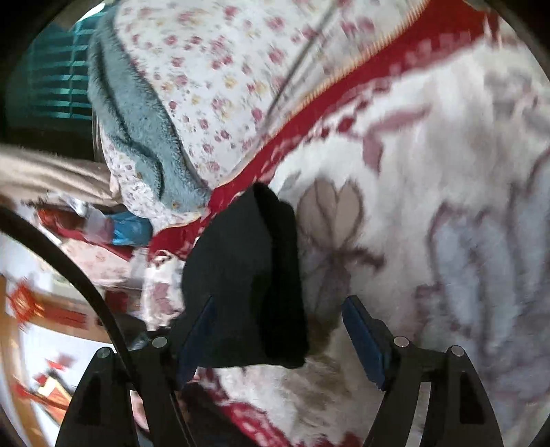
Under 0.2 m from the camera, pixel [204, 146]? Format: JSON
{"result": false}
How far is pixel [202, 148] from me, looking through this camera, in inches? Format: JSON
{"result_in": 17.1}
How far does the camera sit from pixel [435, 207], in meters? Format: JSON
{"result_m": 0.094}
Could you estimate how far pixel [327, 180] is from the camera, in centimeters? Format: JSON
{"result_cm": 18.0}
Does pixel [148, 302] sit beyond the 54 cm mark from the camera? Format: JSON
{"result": true}
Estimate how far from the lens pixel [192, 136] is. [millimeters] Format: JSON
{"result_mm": 422}
